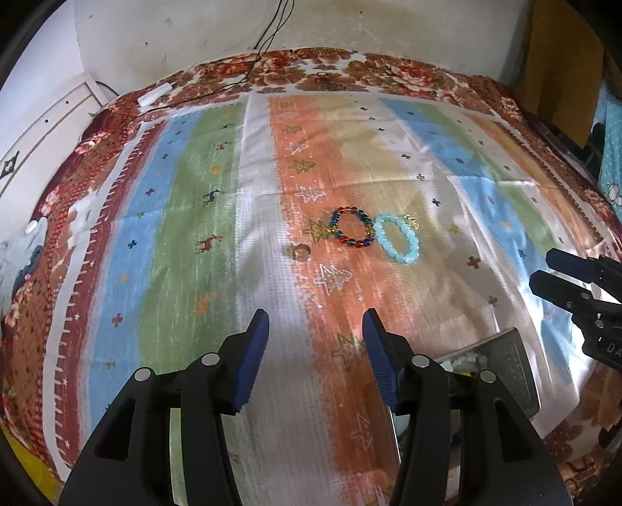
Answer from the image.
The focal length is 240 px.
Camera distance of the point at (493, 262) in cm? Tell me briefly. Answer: The range from the camera to the point at (493, 262) is 26.8 cm.
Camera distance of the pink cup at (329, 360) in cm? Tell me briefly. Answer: I can't spot any pink cup.
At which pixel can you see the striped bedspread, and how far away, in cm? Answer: (194, 234), 28.3 cm
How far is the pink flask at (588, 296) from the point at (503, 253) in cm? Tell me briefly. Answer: I don't see a pink flask.
